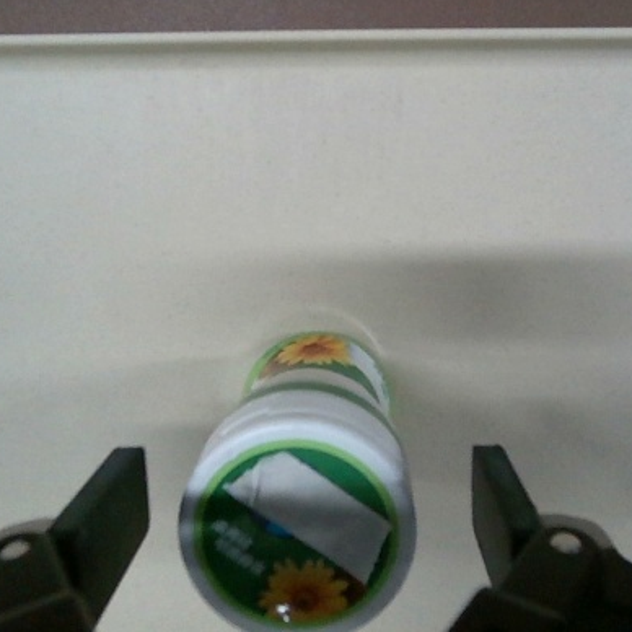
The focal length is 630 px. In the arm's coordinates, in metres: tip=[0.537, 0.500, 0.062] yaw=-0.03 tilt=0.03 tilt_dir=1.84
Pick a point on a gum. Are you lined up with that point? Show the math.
Gum: at (300, 504)
Where the gripper would land: (311, 457)
Gap right in the picture ≈ -0.001 m
Gap up in the picture ≈ -0.002 m
Picture right, in the arm's axes = (cos(yaw), sin(yaw)) = (cos(-0.03), sin(-0.03)) = (1.000, -0.030)
Picture up, in the arm's axes = (-sin(yaw), cos(yaw)) = (0.030, 1.000)
Move = gap right × picture right + gap up × picture up = -0.001 × (1.000, -0.030) + (-0.002) × (0.030, 1.000) = (-0.001, -0.002) m
New position = tip + move = (0.537, 0.500) + (-0.001, -0.002) = (0.536, 0.498) m
Distance to move = √((-0.001)² + (-0.002)²) = 0.002 m
Lined up (within 0.02 m)? 0.002 < 0.02, so yes
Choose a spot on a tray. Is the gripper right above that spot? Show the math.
Tray: at (18, 176)
Where the gripper would land: (311, 457)
Gap right in the picture ≈ -0.105 m
Gap up in the picture ≈ 0.072 m
Picture right, in the arm's axes = (cos(yaw), sin(yaw)) = (cos(-0.03), sin(-0.03)) = (1.000, -0.030)
Picture up, in the arm's axes = (-sin(yaw), cos(yaw)) = (0.030, 1.000)
Move = gap right × picture right + gap up × picture up = -0.105 × (1.000, -0.030) + 0.072 × (0.030, 1.000) = (-0.103, 0.075) m
New position = tip + move = (0.537, 0.500) + (-0.103, 0.075) = (0.434, 0.575) m
Distance to move = √((-0.103)² + 0.075²) = 0.127 m
Lined up (within 0.02 m)? 0.127 ≥ 0.02, so no
